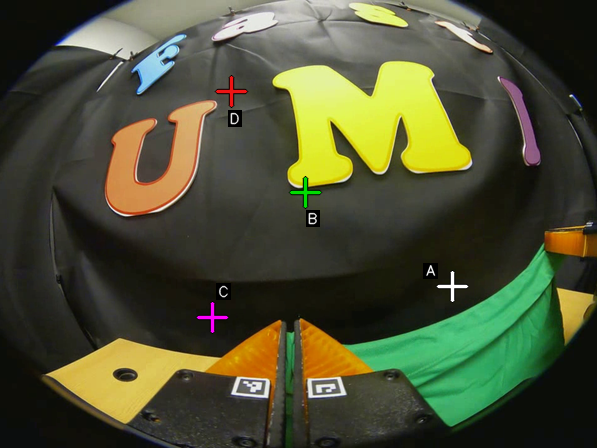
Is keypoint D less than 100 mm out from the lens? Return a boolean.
false
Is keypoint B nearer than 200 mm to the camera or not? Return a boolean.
false
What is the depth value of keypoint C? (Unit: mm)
319 mm.
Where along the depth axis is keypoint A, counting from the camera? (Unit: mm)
It's roughly 304 mm from the lens.
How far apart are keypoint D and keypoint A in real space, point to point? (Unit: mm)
Just about 684 mm.
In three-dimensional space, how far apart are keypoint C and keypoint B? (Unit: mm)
~314 mm
